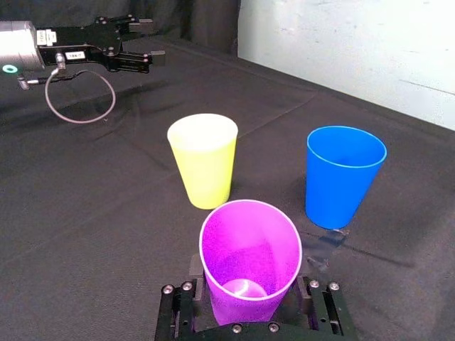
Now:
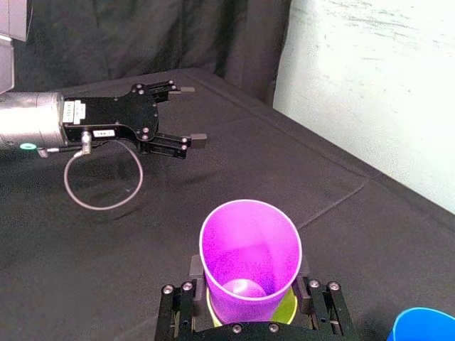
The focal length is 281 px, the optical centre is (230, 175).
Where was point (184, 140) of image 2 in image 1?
[145, 55]
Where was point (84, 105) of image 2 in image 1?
[54, 33]
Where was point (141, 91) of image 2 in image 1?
[103, 22]
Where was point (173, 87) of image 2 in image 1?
[132, 19]
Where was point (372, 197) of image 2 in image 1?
[320, 104]
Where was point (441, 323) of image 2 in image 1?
[347, 137]
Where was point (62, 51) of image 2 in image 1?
hidden
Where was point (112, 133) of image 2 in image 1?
[83, 56]
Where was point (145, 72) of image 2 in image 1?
hidden
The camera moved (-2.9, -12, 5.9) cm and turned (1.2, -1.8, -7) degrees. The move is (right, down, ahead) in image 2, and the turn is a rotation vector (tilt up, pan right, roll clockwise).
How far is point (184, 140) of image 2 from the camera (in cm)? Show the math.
Same point in image 1: (145, 55)
Lens distortion: small
With the camera's turn undone = (145, 55) rotated by (-1.2, 1.8, 7) degrees = (170, 54)
Parallax in y = 54 - 140 = -86 px
Pixels from centre = 54 - 175 = -121 px
Depth = (focal length * move down - pixels from centre * move ahead) / parallax = (281 * (-12) - (-121) * 5.9) / (-86) = (-3372 - (-713.9)) / (-86) = -2658.1 / (-86) = 30.9 cm
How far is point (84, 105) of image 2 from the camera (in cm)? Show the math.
Same point in image 1: (54, 33)
Lens distortion: small
With the camera's turn undone = (54, 33) rotated by (-1.2, 1.8, 7) degrees = (85, 24)
Parallax in y = 24 - 105 = -81 px
Pixels from centre = 24 - 175 = -151 px
Depth = (focal length * move down - pixels from centre * move ahead) / parallax = (281 * (-12) - (-151) * 5.9) / (-81) = (-3372 - (-890.9)) / (-81) = -2481.1 / (-81) = 30.6 cm
